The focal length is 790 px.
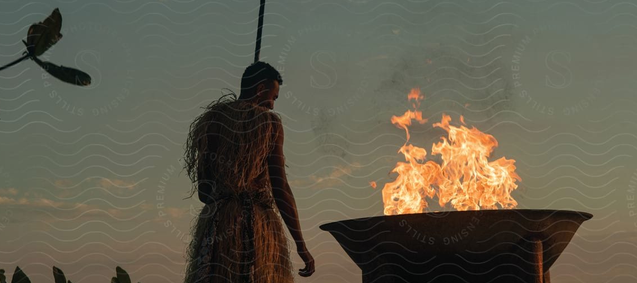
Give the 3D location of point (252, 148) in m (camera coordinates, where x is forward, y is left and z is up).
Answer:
(4.90, 0.41, -0.05)

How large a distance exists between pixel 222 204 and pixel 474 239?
156cm

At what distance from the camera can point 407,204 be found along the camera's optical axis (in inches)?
208

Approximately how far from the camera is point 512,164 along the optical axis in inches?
210

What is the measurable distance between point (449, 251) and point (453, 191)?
1.69 ft

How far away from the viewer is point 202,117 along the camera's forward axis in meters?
5.12

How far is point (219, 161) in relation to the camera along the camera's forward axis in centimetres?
494

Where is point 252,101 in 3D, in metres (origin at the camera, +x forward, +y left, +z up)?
(5.13, 0.43, 0.26)

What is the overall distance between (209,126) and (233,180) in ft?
1.39

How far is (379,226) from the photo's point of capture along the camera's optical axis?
4.97m

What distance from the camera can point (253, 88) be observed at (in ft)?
16.9

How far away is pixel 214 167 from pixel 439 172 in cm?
152

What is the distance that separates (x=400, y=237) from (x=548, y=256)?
37.8 inches

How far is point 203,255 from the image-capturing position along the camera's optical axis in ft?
16.0

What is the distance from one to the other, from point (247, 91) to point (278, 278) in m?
1.23

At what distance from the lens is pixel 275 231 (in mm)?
4933

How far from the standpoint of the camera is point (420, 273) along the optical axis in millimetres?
4953

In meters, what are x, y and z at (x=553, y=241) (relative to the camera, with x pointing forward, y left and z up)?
(5.01, -1.46, -0.62)
